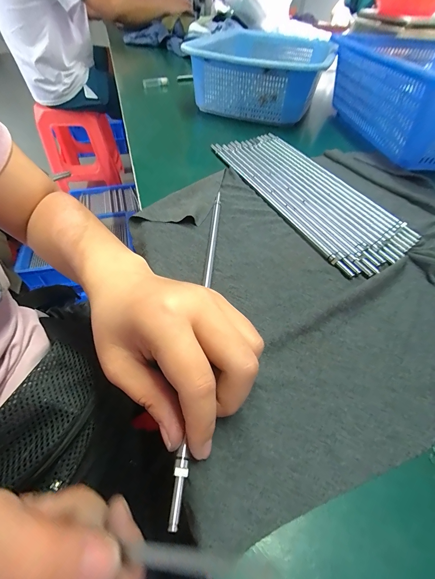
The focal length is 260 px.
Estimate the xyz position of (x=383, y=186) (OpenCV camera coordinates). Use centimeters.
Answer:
(21.3, -13.3, 33.4)

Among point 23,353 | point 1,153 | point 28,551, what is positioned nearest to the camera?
point 28,551

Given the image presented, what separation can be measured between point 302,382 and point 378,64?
44.5 centimetres

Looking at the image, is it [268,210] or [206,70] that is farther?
[206,70]

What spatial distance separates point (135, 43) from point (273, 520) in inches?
44.08

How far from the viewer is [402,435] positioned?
0.483 feet

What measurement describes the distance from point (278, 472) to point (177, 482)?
0.169 feet

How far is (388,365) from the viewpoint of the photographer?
17.4 centimetres

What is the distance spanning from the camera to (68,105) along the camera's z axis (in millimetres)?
1078

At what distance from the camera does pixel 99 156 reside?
4.274ft

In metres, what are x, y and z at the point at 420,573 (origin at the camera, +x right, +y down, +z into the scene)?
(0.088, 0.123, 0.112)

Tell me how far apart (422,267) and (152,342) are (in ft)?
0.812

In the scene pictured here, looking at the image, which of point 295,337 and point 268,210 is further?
point 268,210

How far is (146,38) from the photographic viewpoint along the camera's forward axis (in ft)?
2.546

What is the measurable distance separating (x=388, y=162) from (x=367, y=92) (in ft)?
0.431

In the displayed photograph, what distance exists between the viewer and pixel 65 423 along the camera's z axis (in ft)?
0.722

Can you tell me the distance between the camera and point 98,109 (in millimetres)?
1183

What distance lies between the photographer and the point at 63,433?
0.217 metres

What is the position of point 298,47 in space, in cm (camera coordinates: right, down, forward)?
(17.0, -50.7, 54.3)

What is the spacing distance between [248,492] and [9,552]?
3.85 inches

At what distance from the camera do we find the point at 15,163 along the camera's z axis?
23.4 cm

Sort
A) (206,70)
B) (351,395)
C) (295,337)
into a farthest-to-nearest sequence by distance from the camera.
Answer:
1. (206,70)
2. (295,337)
3. (351,395)

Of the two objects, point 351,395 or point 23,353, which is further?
point 23,353
